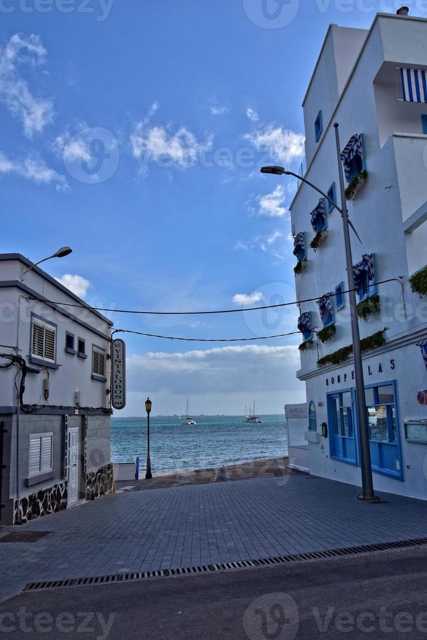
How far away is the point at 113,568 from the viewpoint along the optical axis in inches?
303

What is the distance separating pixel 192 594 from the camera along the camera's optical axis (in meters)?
6.25

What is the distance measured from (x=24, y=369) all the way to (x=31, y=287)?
7.27 ft

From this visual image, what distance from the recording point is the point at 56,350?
588 inches

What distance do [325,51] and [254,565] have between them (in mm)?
19230

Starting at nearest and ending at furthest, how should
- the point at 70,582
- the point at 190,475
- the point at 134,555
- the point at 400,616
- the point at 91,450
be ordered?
the point at 400,616, the point at 70,582, the point at 134,555, the point at 91,450, the point at 190,475

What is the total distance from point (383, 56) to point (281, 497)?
1273cm

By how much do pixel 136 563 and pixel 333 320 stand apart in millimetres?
12656

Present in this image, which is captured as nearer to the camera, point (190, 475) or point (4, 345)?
point (4, 345)

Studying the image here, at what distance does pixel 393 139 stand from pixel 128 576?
1214 centimetres

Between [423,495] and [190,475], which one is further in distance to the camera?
[190,475]

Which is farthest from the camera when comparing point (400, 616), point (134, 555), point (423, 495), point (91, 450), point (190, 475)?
point (190, 475)

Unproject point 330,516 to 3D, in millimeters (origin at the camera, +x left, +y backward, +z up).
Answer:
(-2541, -10750, -4269)

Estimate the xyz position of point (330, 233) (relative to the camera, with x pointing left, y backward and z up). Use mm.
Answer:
(-4422, -18703, 3264)

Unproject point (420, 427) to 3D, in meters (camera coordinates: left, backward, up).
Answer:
(-5.01, -11.98, -2.60)

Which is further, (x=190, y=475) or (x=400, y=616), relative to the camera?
(x=190, y=475)

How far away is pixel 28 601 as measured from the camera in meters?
6.31

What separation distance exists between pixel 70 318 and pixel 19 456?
5341mm

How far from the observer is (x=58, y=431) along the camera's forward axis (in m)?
14.9

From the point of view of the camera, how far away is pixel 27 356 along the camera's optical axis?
12.8m

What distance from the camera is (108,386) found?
821 inches

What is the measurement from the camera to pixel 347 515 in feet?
35.4

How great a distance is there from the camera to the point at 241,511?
1208 centimetres
